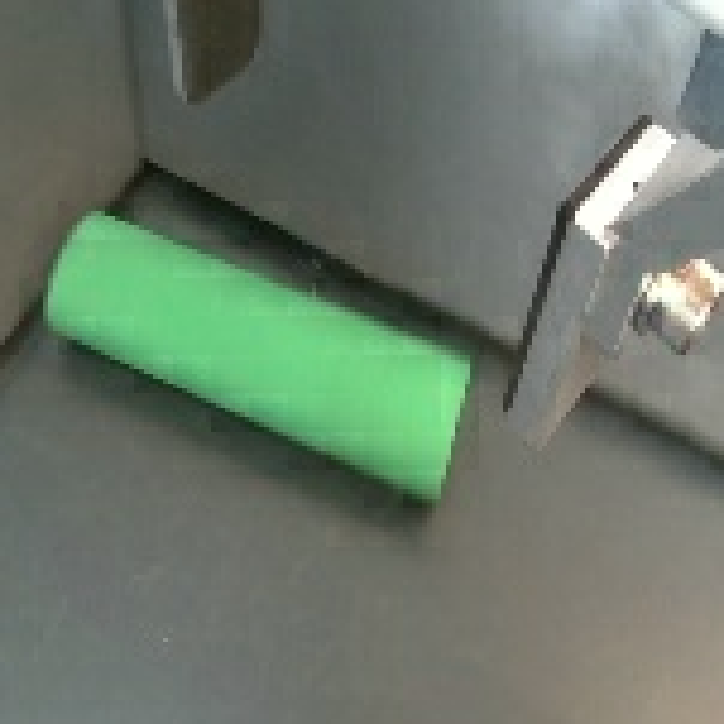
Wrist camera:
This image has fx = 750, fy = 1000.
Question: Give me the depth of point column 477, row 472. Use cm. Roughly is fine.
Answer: About 27 cm

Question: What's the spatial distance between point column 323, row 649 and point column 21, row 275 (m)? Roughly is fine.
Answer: About 0.16 m

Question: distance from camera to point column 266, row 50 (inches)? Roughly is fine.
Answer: About 12 in

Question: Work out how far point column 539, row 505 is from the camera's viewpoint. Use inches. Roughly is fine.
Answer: About 11 in

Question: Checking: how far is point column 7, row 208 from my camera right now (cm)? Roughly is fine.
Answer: About 28 cm

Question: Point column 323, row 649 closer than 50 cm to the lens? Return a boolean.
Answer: True

